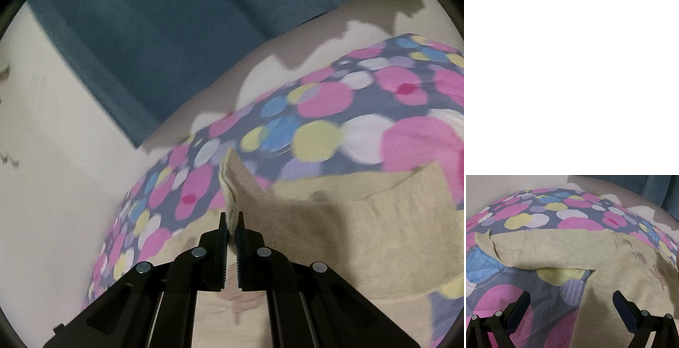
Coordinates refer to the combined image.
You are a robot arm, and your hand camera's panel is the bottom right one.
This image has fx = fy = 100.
Query: I want to know how far the small beige sweater @ (620, 278) is from the camera.
Result: 0.194 m
Query: The dotted bedspread @ (499, 298) vs pixel (519, 305), which is nearer the lens?
Result: Pixel (519, 305)
Query: Range to pixel (517, 225)?
Result: 0.276 m
Query: How far apart, point to point, are the dotted bedspread @ (499, 298) and the small beige sweater @ (620, 278)?
Result: 0.235 m
Query: I need to know which is nearer the camera, pixel (579, 335) or pixel (583, 305).
Result: Pixel (579, 335)
Query: Let me know the depth of pixel (536, 276).
Result: 0.173 m
Query: How far apart, point to point, are pixel (639, 227) and pixel (579, 335)?
Result: 0.531 m
Query: is the camera less than 0.7 m away from pixel (533, 202)
True or false?
Result: True
